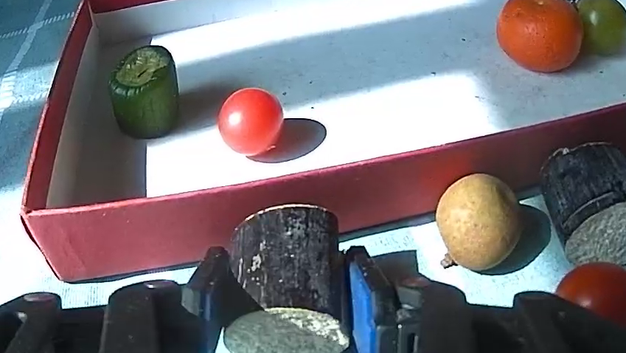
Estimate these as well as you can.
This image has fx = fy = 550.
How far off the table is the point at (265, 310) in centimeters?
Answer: approx. 3.0 cm
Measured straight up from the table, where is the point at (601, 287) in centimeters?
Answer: approx. 1.8 cm
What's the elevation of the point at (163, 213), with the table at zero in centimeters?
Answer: approx. 2.7 cm
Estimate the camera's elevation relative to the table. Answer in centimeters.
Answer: approx. 14.0 cm
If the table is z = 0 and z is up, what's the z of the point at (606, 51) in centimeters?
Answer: approx. 0.0 cm
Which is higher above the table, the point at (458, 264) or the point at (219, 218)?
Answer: the point at (219, 218)
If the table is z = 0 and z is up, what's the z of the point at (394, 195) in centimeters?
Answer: approx. 1.5 cm
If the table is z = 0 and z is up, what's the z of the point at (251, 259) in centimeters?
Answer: approx. 3.2 cm
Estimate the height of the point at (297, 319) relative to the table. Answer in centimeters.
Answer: approx. 2.7 cm
